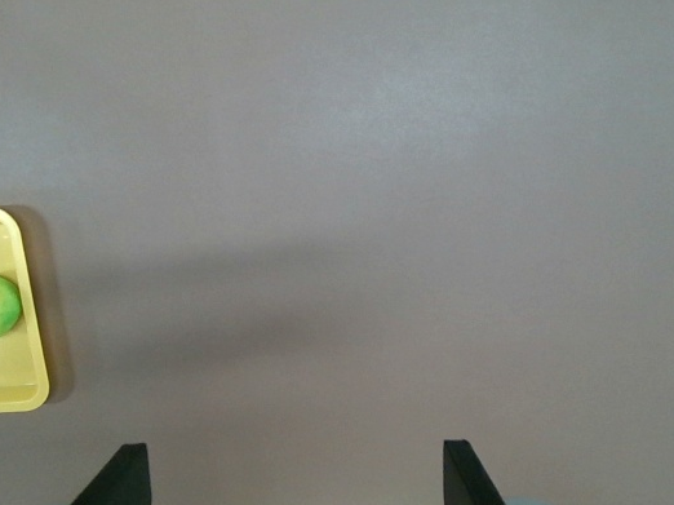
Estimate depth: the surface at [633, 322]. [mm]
Somewhere near 633 millimeters.

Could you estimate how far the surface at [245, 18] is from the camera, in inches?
The camera is 22.6 inches from the surface at [245, 18].

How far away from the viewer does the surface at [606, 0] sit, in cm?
Estimated at 56.9 centimeters.

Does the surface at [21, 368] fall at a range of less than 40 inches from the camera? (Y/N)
Y

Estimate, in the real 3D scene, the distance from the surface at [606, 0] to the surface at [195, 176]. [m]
Estimated: 0.511 meters.

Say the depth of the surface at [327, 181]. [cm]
About 60.5 centimeters from the camera.

